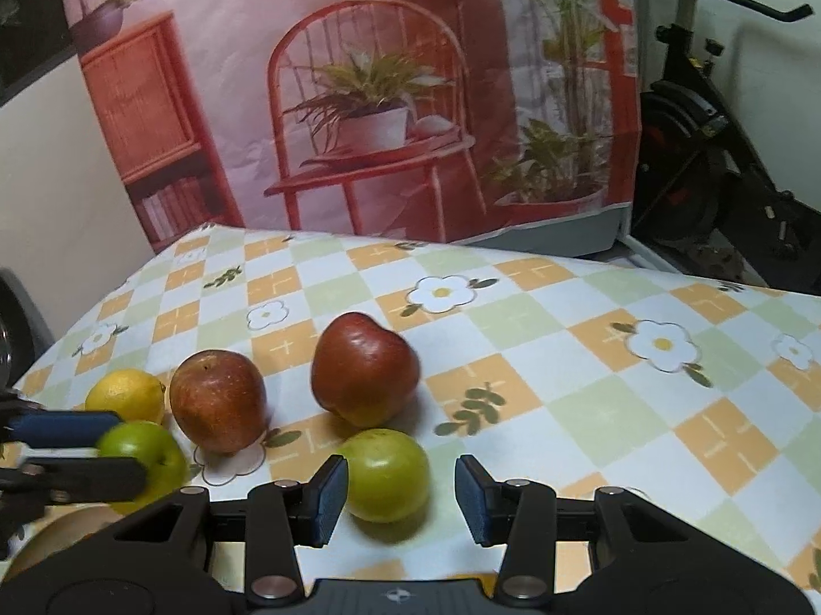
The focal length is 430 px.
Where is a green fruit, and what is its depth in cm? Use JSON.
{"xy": [389, 468], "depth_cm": 18.5}
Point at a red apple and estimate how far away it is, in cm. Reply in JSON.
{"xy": [218, 401], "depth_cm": 22.6}
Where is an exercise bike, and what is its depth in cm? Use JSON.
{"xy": [704, 179], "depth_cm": 83.2}
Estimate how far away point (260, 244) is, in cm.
50.4
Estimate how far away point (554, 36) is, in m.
0.718
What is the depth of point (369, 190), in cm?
86.3
